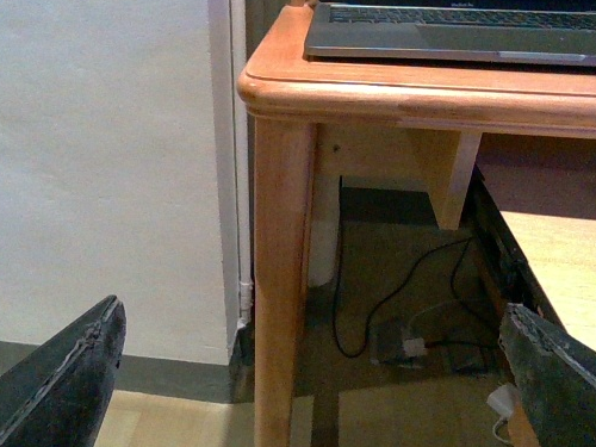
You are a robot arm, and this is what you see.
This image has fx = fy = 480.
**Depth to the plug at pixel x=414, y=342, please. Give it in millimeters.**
Roughly 1111 millimeters from the viewpoint.

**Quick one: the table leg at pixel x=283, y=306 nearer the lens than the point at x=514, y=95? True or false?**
False.

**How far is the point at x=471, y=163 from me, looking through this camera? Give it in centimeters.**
About 32.7 centimeters.

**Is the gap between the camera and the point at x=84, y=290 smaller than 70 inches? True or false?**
True.

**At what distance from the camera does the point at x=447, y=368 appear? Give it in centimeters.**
108.5 centimeters, roughly.

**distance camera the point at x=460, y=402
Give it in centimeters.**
100.6 centimeters, roughly.

